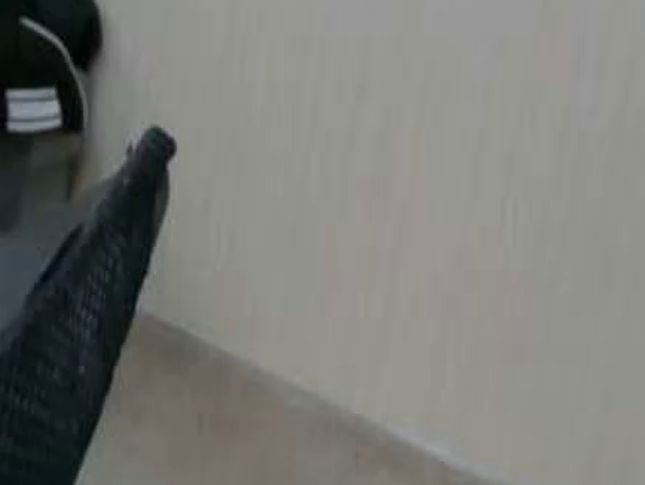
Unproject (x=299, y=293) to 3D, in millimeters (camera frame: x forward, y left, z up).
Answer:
(1157, 32, -59)

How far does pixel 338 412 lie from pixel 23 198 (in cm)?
52.1

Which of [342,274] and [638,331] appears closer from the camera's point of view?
[638,331]

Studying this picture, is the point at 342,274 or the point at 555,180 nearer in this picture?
the point at 555,180

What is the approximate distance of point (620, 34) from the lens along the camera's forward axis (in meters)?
0.919

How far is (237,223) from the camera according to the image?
1.179 m

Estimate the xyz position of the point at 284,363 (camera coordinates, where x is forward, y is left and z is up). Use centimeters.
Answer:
(118.7, 5.5, -14.3)

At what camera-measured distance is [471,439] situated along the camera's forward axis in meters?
1.084

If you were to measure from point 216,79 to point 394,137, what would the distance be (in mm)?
292

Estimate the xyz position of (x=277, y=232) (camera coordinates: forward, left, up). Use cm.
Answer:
(115.6, 6.6, 1.2)

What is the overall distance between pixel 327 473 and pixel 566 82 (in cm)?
51.7

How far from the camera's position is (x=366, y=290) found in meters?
1.114

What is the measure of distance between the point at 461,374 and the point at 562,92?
34.3 centimetres

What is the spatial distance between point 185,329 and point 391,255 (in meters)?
0.372

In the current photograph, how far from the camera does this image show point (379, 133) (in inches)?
42.04

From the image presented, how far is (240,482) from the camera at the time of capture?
0.968m

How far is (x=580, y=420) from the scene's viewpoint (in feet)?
3.337

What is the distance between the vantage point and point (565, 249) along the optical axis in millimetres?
990

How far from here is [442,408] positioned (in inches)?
43.15

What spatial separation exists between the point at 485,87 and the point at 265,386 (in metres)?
0.485

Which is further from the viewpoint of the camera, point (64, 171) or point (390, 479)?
point (64, 171)
